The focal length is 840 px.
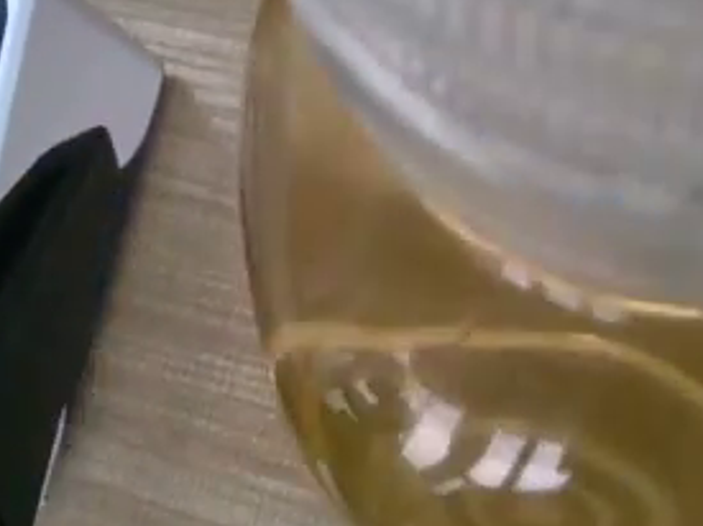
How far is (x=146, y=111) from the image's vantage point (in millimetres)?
195

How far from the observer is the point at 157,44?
20.1 centimetres

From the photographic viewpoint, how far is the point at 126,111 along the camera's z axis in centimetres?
18.7

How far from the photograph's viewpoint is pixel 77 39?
0.544 feet

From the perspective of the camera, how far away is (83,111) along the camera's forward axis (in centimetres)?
17.1
